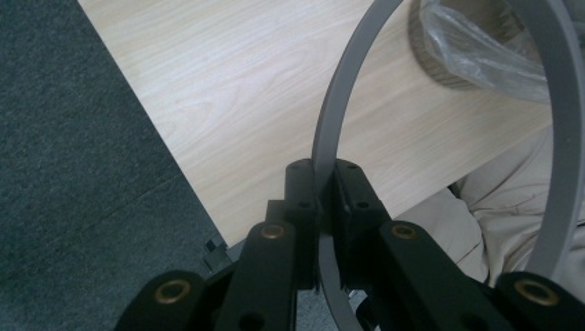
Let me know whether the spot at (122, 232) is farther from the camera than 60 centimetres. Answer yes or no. yes
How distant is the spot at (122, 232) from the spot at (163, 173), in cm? I'd say 24.8 centimetres.
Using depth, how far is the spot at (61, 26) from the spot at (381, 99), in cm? It comes to 104.9 centimetres.
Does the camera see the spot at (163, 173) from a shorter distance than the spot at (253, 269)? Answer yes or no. no
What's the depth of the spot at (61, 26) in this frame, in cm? I'd estimate 92.5 centimetres.
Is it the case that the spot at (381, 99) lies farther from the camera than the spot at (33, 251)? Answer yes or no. no
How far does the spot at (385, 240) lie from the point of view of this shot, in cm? 6.9 centimetres or so.
